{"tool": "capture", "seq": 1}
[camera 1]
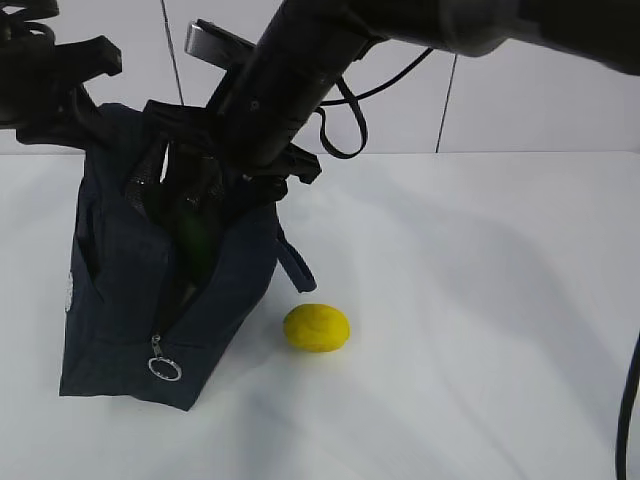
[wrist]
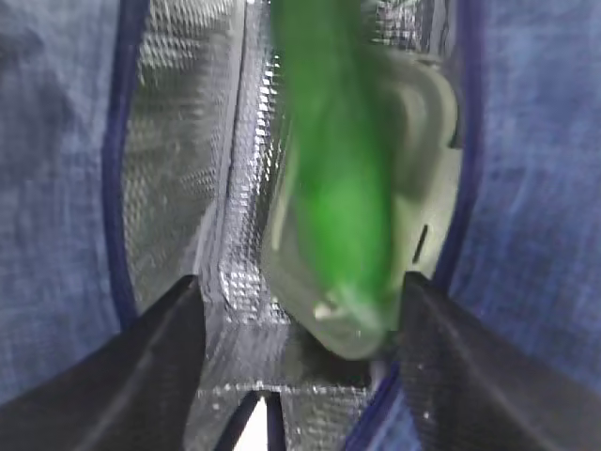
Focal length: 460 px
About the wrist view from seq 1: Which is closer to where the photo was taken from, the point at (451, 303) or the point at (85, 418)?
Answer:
The point at (85, 418)
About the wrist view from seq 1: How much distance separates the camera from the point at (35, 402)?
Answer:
2.7 inches
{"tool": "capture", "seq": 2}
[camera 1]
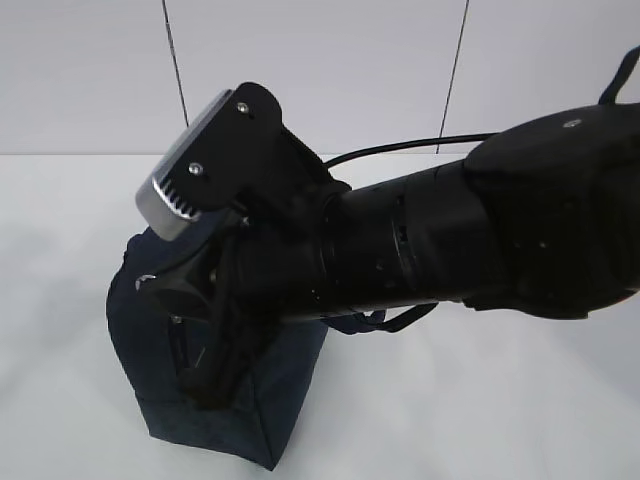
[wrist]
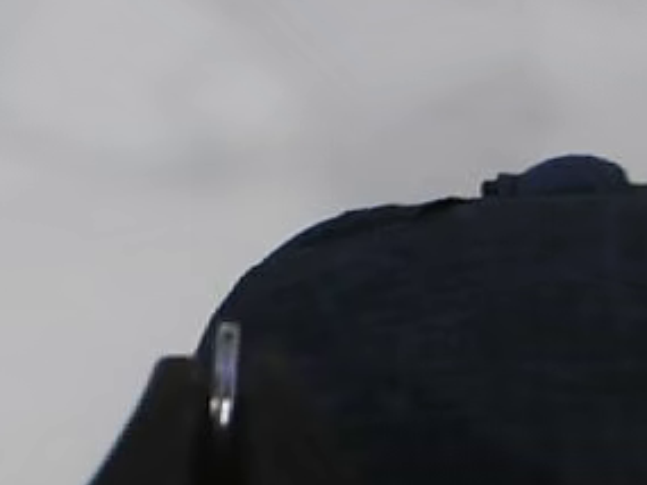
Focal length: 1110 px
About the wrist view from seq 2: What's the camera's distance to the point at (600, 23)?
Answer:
19.9 inches
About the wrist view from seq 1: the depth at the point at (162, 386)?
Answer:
3.5 inches
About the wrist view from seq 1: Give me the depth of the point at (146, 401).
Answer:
3.2 inches
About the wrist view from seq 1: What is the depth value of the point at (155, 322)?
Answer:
3.7 inches
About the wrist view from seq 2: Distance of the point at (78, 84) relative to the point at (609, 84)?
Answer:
8.9 inches
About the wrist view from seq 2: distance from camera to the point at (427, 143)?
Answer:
17.8 inches
